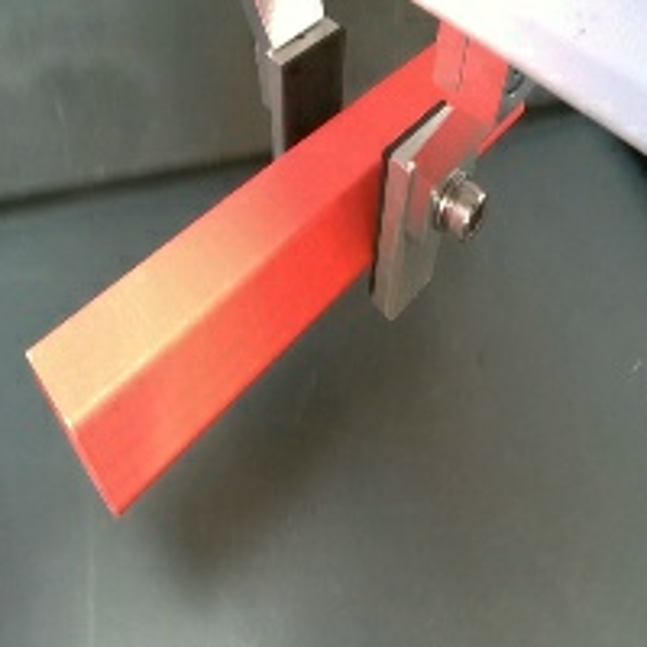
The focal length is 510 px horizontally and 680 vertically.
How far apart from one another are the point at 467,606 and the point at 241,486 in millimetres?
73

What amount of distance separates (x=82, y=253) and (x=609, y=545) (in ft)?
0.677

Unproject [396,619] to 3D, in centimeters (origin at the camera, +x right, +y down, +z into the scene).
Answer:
(2.1, 6.3, 14.3)

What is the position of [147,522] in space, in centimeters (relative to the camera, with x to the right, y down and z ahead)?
(-5.4, 4.6, 15.3)

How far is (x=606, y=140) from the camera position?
25.2 centimetres

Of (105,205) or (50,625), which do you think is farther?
(105,205)

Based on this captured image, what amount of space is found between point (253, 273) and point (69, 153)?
0.137 m

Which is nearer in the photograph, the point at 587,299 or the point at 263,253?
the point at 263,253

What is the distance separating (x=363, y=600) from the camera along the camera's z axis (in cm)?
14.5

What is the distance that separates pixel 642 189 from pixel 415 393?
14.4 cm

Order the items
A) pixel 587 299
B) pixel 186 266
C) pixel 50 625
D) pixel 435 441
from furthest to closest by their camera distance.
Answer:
pixel 587 299
pixel 435 441
pixel 50 625
pixel 186 266

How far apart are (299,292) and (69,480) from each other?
0.091 m

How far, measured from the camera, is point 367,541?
0.153 m

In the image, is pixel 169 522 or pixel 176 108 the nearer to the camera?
pixel 169 522

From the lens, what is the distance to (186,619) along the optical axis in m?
0.140

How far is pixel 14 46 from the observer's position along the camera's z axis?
20.0 centimetres

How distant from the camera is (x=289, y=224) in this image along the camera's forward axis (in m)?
0.124

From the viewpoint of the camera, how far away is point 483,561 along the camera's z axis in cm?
15.1

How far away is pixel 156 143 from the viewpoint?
0.709 feet

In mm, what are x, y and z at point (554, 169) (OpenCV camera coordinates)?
(109, -54, 240)

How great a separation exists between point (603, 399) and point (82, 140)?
0.217m

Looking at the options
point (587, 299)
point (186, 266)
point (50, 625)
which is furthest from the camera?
point (587, 299)

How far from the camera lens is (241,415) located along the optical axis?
0.565 feet
